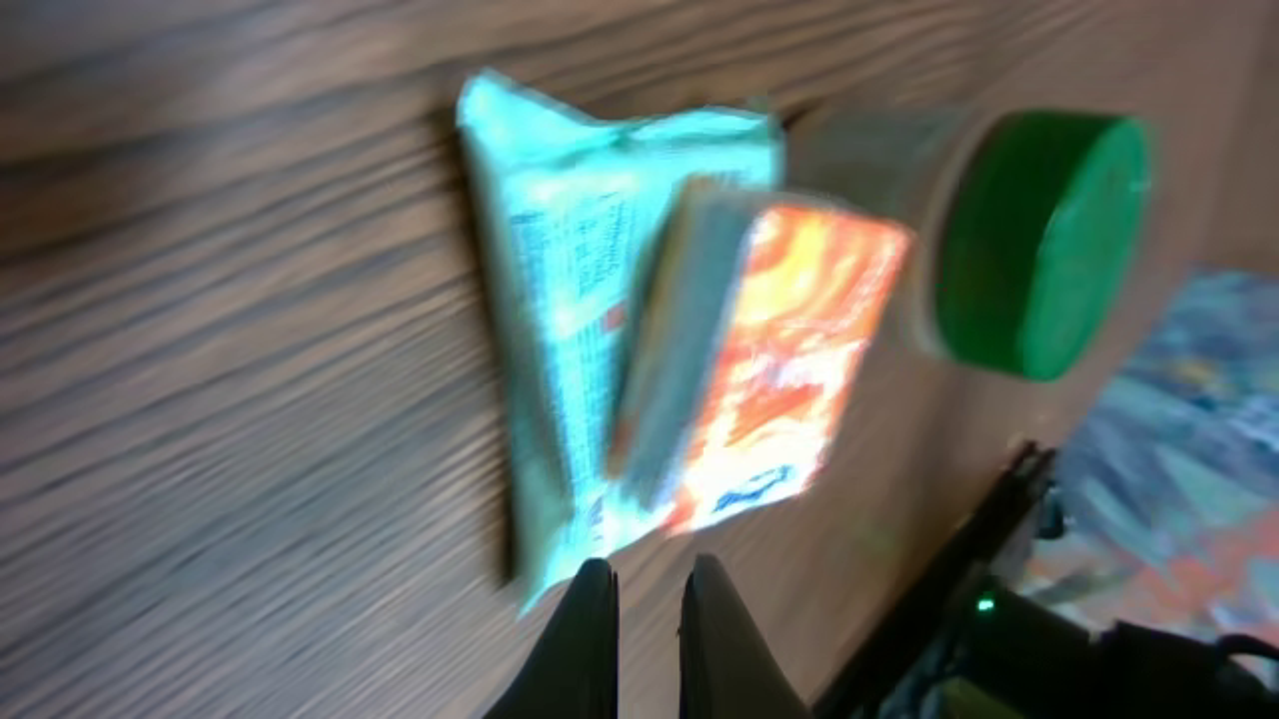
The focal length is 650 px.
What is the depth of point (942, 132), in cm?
15.7
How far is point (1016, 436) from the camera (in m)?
0.444
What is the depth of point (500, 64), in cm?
13.0
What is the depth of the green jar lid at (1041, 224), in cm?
14.8
